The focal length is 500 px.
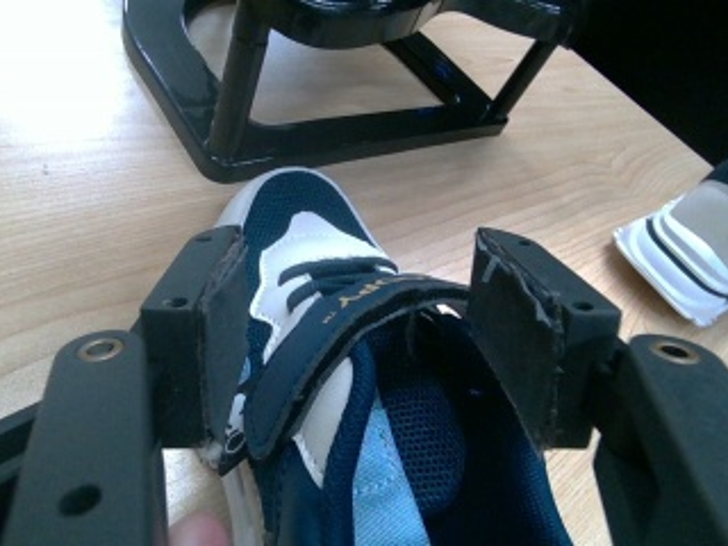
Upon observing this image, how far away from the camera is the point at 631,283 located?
0.36 metres

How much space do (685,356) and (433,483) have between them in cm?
8.5

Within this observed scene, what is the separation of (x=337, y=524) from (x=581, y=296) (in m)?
0.07

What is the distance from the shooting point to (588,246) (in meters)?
0.36

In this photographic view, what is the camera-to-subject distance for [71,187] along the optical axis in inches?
8.60

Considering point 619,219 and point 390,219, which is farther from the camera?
point 619,219

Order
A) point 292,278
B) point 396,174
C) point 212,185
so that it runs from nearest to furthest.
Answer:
point 292,278
point 212,185
point 396,174

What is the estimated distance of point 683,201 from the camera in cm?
33.7

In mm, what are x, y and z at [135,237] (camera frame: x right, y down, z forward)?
(-104, -16, 216)

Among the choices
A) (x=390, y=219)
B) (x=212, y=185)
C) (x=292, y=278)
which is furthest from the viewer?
(x=390, y=219)

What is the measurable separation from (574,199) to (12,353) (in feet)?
1.25

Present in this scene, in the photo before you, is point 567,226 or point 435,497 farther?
point 567,226

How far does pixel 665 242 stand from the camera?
1.096 feet

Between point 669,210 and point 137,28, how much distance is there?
0.36 meters

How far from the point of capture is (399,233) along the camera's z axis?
0.953ft

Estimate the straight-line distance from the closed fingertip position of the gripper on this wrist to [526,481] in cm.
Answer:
6.2

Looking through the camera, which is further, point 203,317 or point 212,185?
point 212,185

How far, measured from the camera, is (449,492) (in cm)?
13.9

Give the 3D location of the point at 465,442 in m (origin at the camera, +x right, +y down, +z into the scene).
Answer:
(0.029, 0.049, 0.146)

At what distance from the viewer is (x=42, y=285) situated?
0.19m

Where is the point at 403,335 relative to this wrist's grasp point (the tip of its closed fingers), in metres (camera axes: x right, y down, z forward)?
(0.011, 0.017, 0.042)

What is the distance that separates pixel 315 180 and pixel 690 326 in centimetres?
29.1

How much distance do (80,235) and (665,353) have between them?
8.44 inches

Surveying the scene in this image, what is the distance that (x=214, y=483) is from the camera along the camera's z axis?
17.0cm

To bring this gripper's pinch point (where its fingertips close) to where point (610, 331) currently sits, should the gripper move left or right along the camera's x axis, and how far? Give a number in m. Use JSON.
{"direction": "right", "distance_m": 0.037}

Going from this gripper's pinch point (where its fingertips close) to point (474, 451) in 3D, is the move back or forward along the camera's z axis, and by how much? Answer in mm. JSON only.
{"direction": "forward", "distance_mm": 31}

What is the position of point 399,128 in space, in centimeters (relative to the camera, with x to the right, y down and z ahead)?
(2.3, -9.8, 33.8)
